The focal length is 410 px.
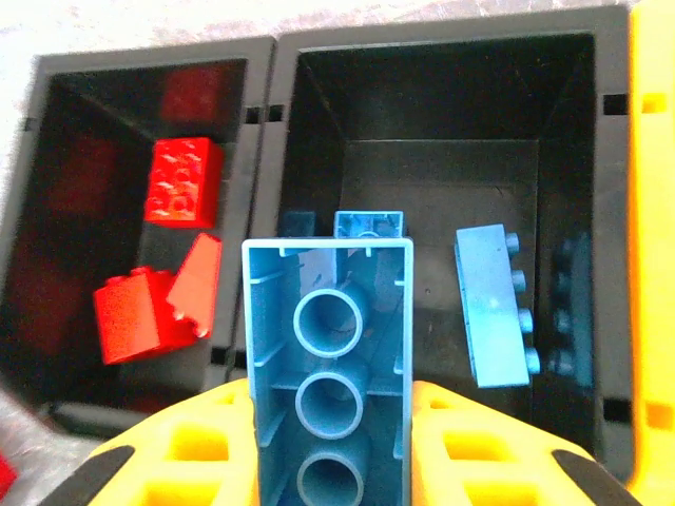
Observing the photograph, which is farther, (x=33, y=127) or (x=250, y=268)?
(x=33, y=127)

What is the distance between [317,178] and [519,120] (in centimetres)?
9.5

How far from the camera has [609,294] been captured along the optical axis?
0.382 ft

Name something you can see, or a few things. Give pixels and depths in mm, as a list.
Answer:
- long blue brick (326, 316): 89 mm

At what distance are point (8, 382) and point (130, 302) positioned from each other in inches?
2.28

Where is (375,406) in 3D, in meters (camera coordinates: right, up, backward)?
(0.007, -0.033, -0.087)

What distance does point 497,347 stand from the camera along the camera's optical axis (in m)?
0.16

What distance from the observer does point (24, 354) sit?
18.3 cm

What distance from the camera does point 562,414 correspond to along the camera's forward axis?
0.14 meters

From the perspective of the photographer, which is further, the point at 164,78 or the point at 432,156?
the point at 432,156

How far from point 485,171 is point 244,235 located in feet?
0.42

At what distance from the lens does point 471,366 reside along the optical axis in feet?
0.57

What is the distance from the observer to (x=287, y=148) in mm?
151

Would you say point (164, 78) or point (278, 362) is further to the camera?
point (164, 78)

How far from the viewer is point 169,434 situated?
0.07 metres

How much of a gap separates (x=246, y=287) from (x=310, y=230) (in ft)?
0.33

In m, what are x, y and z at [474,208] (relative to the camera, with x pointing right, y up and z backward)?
(0.066, 0.021, -0.204)

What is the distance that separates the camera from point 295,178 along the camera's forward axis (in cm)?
16.0
